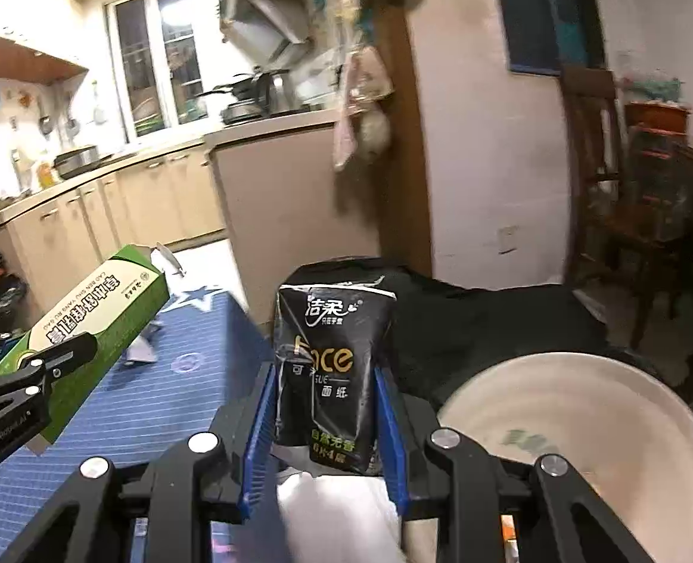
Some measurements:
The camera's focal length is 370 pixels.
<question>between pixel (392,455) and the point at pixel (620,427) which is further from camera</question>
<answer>The point at pixel (620,427).</answer>
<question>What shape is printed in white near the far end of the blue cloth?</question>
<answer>A white star is printed there.</answer>
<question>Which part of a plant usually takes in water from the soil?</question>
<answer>The roots</answer>
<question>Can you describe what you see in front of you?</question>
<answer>A black tissue pack is between my gripper's jaws in a home, with a blue-covered surface and a green carton on the left, a large pale round container on the right, and a kitchen behind.</answer>
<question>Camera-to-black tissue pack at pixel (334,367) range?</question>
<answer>Approx. 11.1cm.</answer>
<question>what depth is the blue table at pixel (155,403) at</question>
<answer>Approx. 37.5cm.</answer>
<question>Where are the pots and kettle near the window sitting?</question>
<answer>They are sitting on top of the kitchen counter.</answer>
